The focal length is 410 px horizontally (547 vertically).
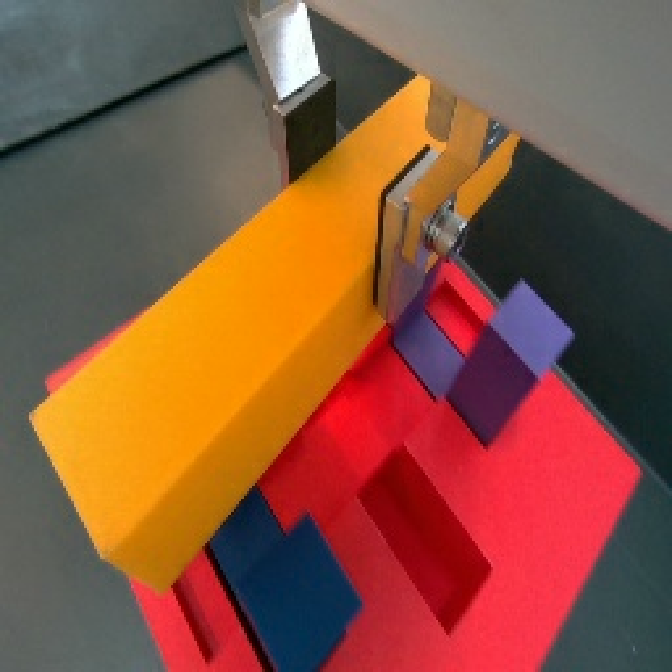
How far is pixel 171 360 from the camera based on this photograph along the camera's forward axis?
4.04 inches

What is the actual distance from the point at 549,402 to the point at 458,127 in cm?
17.9

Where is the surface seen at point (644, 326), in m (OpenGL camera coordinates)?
(0.205, 0.004, -0.264)

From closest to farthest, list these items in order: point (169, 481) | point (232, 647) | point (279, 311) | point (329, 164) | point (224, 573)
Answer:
point (169, 481)
point (279, 311)
point (329, 164)
point (232, 647)
point (224, 573)

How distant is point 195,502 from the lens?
0.102 metres

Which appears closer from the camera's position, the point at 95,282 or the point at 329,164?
the point at 329,164

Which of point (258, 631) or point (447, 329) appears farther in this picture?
point (447, 329)

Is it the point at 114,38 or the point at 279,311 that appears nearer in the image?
the point at 279,311

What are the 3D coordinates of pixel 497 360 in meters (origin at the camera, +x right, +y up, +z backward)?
(0.079, -0.009, -0.191)

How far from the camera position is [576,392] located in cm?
30.5

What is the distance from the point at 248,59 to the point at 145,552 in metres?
0.431

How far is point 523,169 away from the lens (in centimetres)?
29.0

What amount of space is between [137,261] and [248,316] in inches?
9.52

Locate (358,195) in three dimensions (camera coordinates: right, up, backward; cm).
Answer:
(1.0, 3.4, -13.3)

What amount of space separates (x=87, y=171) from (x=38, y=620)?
260 millimetres

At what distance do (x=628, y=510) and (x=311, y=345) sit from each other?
0.275 metres

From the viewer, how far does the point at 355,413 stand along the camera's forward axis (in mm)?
231

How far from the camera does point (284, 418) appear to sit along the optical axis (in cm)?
12.1

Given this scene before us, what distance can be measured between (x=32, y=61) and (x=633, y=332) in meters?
0.492

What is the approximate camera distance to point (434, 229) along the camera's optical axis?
10.3 cm

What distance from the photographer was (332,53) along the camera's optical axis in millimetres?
382

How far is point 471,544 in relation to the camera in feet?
0.661

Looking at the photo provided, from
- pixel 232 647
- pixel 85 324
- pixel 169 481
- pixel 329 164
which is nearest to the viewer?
pixel 169 481
